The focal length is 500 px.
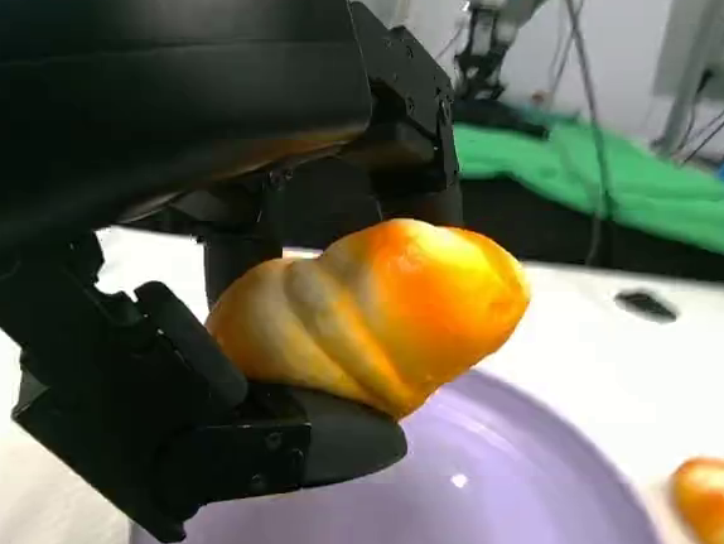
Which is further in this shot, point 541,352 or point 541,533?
point 541,352

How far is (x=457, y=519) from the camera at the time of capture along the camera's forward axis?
212mm

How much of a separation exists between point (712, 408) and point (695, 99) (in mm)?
969

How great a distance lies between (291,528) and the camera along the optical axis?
0.198 m

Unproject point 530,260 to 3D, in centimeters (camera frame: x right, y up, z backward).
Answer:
(18.8, 1.3, -54.8)

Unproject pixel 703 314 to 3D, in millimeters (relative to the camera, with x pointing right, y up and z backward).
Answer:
(340, -43, -479)

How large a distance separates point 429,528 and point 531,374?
0.159 metres

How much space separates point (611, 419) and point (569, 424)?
7.3cm

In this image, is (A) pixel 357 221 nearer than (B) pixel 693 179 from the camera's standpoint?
Yes

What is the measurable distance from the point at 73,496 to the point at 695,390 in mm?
380

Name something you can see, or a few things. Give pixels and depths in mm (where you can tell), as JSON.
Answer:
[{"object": "roll", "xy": [373, 313]}, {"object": "plate", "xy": [537, 502], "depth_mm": 224}]

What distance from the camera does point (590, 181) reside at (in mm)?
539

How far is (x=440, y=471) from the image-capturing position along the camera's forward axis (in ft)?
0.776

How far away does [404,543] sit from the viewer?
0.651 ft

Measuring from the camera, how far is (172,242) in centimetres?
44.8

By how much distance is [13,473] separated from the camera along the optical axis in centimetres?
20.7

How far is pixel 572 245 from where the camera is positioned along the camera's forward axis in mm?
542

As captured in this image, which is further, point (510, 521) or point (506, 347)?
point (506, 347)
